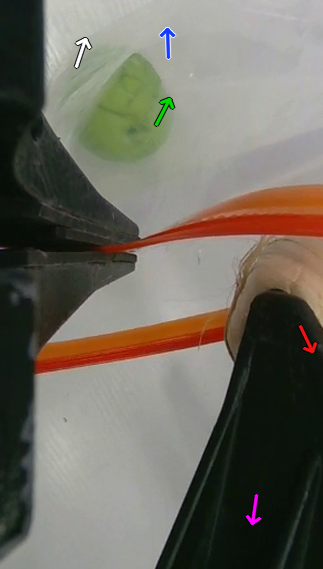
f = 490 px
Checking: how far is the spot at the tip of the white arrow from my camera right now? 32.2 cm.
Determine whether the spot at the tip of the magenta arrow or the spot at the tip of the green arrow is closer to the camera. The spot at the tip of the magenta arrow.
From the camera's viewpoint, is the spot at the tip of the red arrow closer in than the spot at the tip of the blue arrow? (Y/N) Y.
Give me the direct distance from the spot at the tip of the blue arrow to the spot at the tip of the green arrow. 4.8 cm.
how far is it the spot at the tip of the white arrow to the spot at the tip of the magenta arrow 31.6 cm.
